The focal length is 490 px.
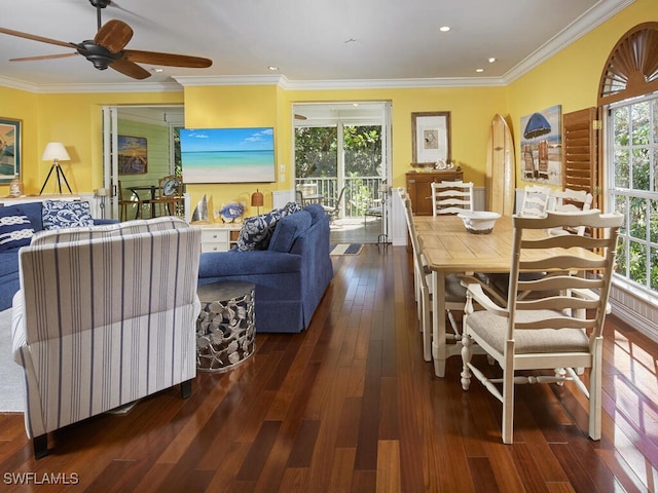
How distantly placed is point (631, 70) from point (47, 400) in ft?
14.2

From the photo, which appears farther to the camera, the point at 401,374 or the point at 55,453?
the point at 401,374

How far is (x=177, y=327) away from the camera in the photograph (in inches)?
94.7

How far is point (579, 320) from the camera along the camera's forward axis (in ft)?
6.68

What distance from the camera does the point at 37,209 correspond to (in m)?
5.20

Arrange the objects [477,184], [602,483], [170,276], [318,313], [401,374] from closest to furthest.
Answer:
[602,483] → [170,276] → [401,374] → [318,313] → [477,184]

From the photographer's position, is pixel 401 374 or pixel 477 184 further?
pixel 477 184

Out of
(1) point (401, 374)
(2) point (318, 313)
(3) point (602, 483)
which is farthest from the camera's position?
(2) point (318, 313)

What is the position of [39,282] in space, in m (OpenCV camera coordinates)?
(-1.12, 0.14, 1.89)

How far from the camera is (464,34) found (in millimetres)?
4941

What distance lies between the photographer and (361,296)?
4684mm

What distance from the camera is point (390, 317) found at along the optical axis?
3967 mm

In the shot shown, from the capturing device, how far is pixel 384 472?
1.86m

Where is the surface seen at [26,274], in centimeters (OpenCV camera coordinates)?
(-115, 11, 186)

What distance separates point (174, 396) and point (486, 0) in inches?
148

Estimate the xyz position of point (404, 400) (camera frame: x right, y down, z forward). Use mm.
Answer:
(386, 785, 2496)

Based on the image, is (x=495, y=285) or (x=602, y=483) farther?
(x=495, y=285)

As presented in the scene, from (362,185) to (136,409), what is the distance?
8.68 m

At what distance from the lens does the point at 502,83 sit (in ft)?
23.7

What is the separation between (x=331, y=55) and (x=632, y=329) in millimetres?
4206

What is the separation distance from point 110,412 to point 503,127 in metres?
6.33

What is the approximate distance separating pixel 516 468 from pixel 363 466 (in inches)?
23.1

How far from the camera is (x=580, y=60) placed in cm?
472
